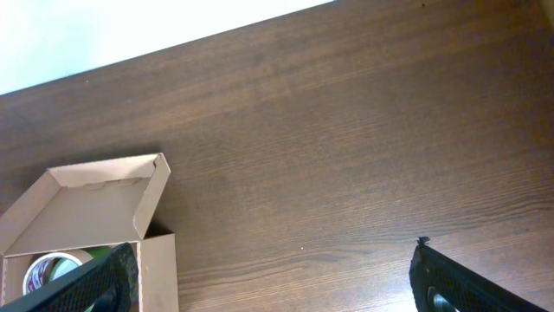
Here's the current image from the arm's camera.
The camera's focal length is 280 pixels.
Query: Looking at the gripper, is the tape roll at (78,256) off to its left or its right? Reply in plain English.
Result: Confirmed: left.
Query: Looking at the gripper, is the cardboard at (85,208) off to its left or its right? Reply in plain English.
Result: Confirmed: left.
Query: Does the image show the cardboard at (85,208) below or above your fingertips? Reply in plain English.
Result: The cardboard at (85,208) appears above the fingertips in the image.
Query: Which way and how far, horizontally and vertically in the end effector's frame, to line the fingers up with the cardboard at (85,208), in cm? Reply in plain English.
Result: Move the gripper 28.8 centimetres left and 17.7 centimetres down.
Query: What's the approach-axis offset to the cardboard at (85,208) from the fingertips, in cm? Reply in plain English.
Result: Something like 27.5 centimetres.
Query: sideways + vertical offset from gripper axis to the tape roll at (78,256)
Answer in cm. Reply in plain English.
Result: The in-plane displacement from the gripper axis to the tape roll at (78,256) amounts to 27.3 centimetres left and 21.6 centimetres down.
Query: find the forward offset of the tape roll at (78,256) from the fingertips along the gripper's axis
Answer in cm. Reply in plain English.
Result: 21.9 centimetres forward.
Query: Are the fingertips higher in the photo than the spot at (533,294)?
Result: Yes.
